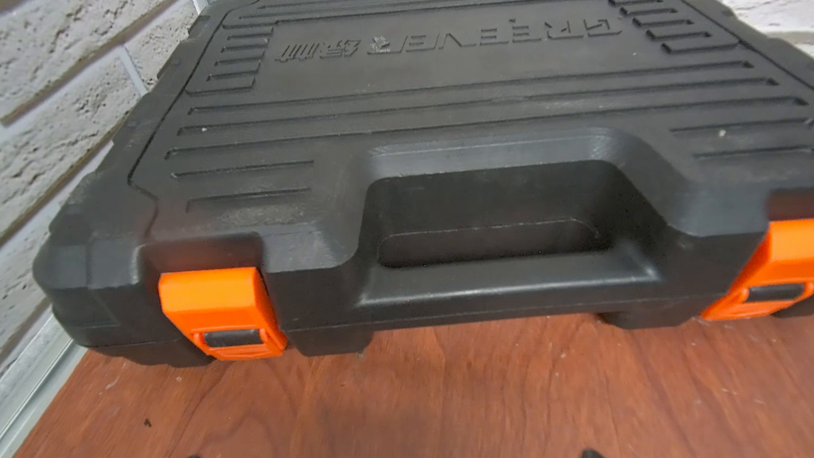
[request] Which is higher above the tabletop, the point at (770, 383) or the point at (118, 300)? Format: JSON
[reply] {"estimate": "point at (118, 300)"}
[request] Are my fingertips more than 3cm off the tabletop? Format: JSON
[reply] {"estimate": true}
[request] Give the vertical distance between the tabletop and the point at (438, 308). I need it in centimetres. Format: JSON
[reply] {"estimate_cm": 4.5}
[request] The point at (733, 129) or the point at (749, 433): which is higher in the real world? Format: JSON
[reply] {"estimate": "point at (733, 129)"}
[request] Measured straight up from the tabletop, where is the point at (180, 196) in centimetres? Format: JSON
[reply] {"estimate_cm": 8.2}
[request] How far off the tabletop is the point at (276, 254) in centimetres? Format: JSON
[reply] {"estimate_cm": 7.7}
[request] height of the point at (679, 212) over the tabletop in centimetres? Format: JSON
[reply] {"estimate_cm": 7.3}
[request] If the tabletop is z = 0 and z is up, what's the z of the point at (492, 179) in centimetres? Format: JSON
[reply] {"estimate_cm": 6.7}
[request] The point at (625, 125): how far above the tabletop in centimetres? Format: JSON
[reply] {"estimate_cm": 8.0}
